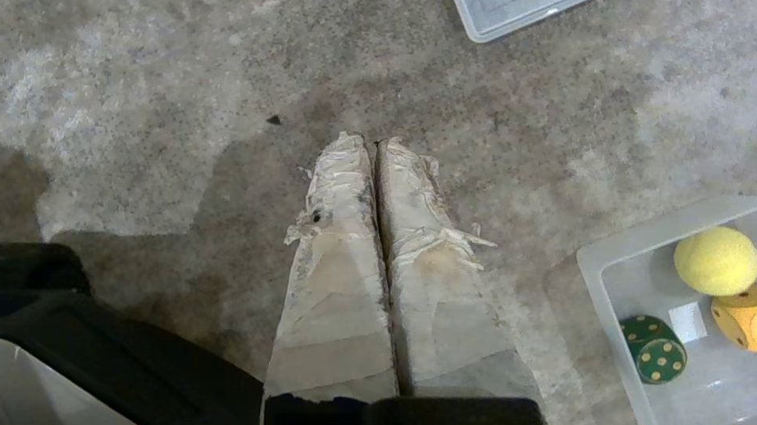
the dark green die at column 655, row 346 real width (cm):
4.4
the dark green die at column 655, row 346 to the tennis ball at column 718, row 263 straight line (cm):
9.5
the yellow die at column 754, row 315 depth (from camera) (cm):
46.9
